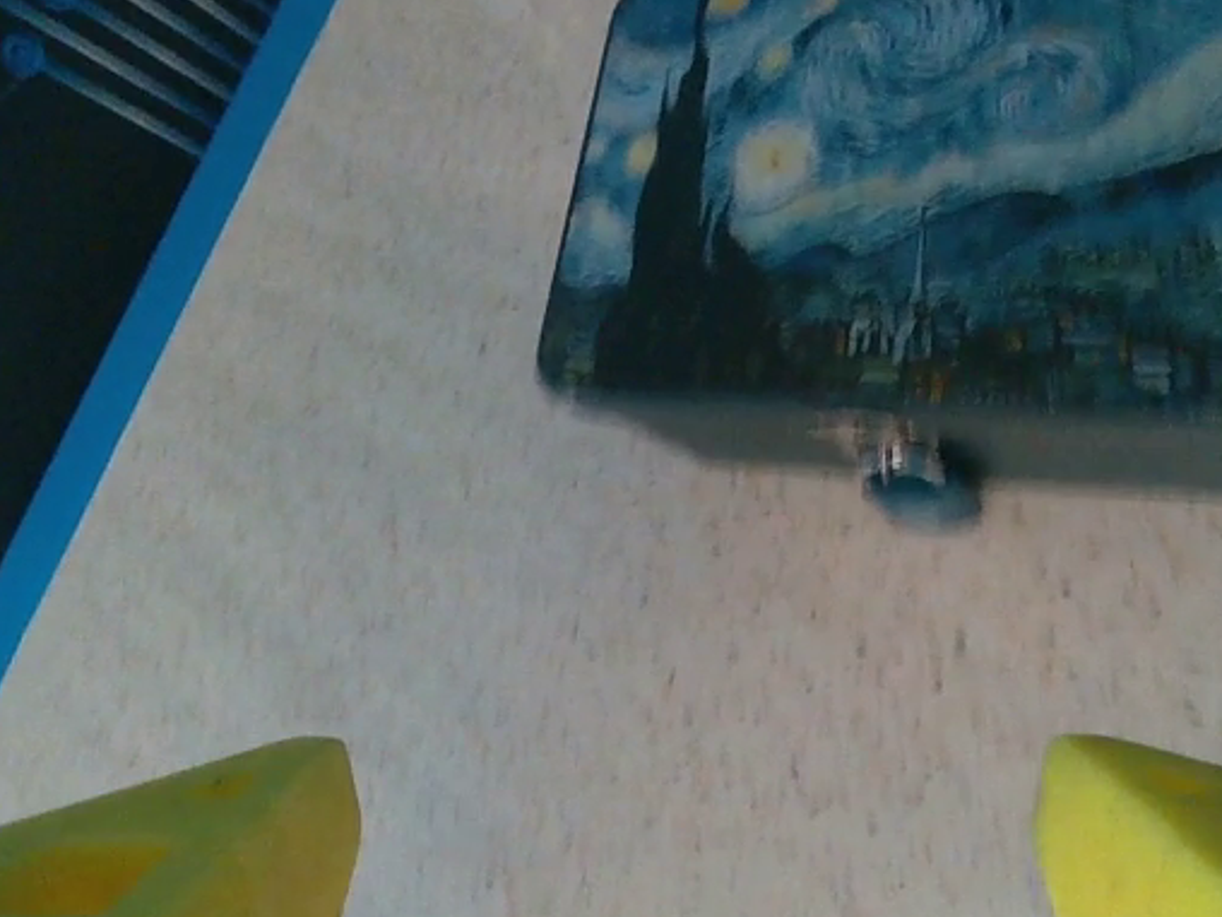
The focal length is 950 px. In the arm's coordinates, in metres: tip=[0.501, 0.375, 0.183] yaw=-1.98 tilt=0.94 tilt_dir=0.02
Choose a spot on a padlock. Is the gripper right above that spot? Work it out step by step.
Padlock: pixel (920, 472)
Where the gripper would land: (1025, 787)
Gap right in the picture ≈ -0.008 m
Gap up in the picture ≈ 0.071 m
Picture right, in the arm's axes = (cos(yaw), sin(yaw)) = (cos(-1.98), sin(-1.98)) = (-0.398, -0.917)
Picture up, in the arm's axes = (-sin(yaw), cos(yaw)) = (0.917, -0.398)
Move = gap right × picture right + gap up × picture up = -0.008 × (-0.398, -0.917) + 0.071 × (0.917, -0.398) = (0.068, -0.021) m
Target = tip + move = (0.501, 0.375) + (0.068, -0.021) = (0.569, 0.354) m
Distance to move = √(0.068² + (-0.021)²) = 0.071 m
Lined up (within 0.02 m)? 0.071 ≥ 0.02, so no
